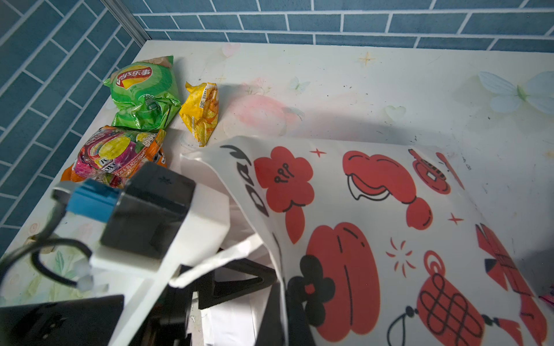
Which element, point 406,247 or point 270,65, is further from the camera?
point 270,65

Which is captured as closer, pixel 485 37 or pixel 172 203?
pixel 172 203

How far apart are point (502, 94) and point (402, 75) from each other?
152 mm

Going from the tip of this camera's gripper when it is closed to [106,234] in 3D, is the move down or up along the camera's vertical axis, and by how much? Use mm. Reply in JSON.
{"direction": "up", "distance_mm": 30}

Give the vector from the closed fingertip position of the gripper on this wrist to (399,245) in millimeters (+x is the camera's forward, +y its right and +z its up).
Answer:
(24, 72, 14)

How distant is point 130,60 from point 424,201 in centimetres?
83.1

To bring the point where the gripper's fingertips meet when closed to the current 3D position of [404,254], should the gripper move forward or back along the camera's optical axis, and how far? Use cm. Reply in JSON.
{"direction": "forward", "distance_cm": 2.2}

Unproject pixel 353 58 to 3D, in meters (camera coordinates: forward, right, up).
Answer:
(0.406, 0.149, 0.240)

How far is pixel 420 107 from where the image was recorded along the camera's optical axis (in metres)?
0.339

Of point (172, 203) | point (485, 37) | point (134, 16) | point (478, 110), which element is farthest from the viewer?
point (134, 16)

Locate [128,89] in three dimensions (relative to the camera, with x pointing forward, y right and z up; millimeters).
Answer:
(399, -314, 177)

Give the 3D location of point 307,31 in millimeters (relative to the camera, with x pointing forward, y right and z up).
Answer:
(443, 58, 320)

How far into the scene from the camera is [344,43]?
0.438 metres

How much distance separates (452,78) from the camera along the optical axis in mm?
347

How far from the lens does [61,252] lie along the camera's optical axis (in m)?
0.390

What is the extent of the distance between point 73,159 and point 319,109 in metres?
0.592

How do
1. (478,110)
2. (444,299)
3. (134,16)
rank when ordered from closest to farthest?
(444,299) < (478,110) < (134,16)

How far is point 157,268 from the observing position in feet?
0.286

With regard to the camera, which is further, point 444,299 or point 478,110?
point 478,110

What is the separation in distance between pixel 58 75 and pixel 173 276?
69.2 cm

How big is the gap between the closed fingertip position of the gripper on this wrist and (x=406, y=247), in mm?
82

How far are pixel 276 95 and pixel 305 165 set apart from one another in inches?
12.22

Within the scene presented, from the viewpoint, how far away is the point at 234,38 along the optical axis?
0.519m

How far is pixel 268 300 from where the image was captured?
0.082 metres

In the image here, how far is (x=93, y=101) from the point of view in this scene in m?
0.550

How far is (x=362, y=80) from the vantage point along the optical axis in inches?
15.09

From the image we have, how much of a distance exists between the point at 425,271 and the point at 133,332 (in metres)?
0.159
